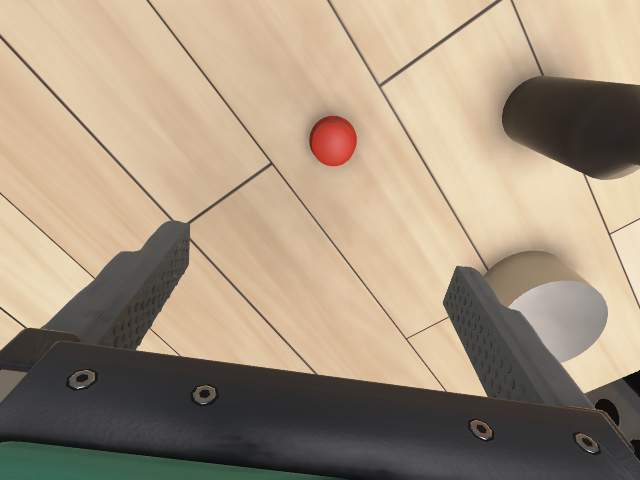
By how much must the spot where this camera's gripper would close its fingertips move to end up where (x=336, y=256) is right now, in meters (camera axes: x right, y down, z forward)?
(0.017, 0.007, 0.250)

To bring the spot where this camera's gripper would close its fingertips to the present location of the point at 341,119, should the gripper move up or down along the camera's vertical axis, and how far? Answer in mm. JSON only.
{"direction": "up", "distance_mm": 119}

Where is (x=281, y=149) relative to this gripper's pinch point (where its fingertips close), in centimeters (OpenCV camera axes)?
(-3.7, -9.6, 20.0)

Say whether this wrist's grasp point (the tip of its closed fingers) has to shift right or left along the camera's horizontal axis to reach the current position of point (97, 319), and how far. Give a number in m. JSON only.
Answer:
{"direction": "left", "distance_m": 0.057}

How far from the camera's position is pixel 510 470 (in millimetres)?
65

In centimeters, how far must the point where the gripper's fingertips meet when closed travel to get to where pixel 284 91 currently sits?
23.0

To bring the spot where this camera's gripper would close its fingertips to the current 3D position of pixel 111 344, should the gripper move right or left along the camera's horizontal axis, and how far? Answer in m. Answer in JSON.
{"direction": "left", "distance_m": 0.053}

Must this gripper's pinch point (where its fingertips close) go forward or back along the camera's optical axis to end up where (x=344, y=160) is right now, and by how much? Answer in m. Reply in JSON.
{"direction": "forward", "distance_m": 0.180}

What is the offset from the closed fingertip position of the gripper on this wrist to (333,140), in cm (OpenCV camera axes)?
(1.1, -9.7, 17.1)

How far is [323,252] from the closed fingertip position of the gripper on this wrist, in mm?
248

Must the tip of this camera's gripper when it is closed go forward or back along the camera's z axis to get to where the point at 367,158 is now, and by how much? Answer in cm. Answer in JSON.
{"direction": "forward", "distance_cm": 20.4}

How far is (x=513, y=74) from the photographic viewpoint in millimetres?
336

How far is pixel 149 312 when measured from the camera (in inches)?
4.82

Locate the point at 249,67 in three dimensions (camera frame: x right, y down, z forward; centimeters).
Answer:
(-6.1, -14.9, 33.4)

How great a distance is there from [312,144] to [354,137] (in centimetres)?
4.1

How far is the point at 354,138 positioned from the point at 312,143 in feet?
0.135

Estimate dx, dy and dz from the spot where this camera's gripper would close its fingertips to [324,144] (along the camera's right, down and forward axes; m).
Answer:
(0.003, -0.093, 0.172)

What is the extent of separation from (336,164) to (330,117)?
1.67 inches

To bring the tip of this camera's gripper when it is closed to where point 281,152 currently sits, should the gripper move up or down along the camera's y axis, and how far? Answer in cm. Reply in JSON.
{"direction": "up", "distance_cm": 9.3}

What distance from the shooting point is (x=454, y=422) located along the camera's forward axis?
0.072 metres
